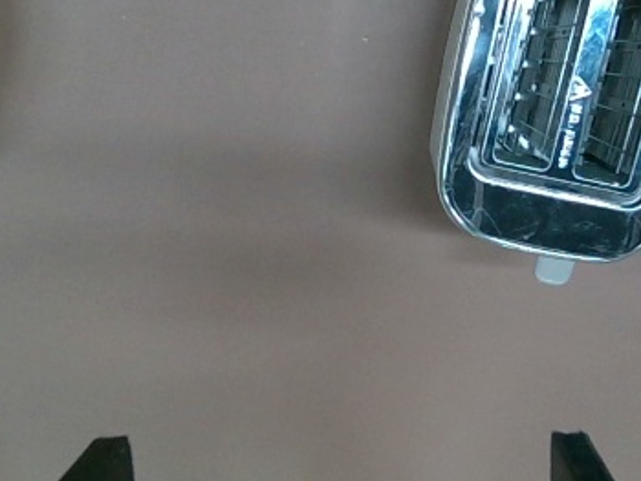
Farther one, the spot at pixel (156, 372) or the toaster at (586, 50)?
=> spot at pixel (156, 372)
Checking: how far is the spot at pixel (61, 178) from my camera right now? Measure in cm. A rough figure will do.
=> 67
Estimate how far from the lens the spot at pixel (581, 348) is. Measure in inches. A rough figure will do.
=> 26
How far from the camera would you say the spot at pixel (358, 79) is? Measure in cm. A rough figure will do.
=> 61
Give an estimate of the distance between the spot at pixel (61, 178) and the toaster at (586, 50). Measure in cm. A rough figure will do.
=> 47
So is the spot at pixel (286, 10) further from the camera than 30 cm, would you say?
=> yes
